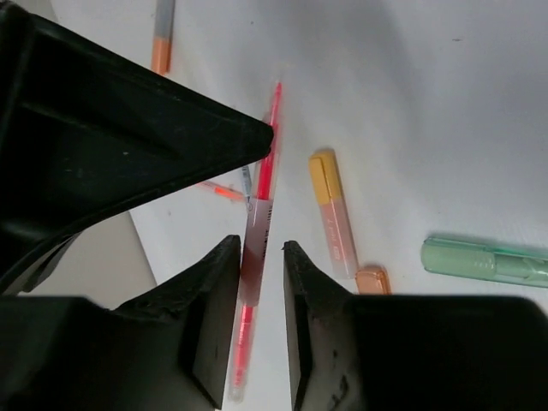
estimated 3D distance, the spot at (266, 64) to the spot at (282, 134):
69 mm
depth order the spot at (282, 134) vs the spot at (525, 163) - farther:
the spot at (282, 134)
the spot at (266, 64) or the spot at (120, 24) in front:
the spot at (266, 64)
Euclidean the spot at (444, 38)–the spot at (120, 24):
469 mm
distance camera to the spot at (240, 36):
341 mm
sensor-to-spot at (444, 38) distance:
219 mm
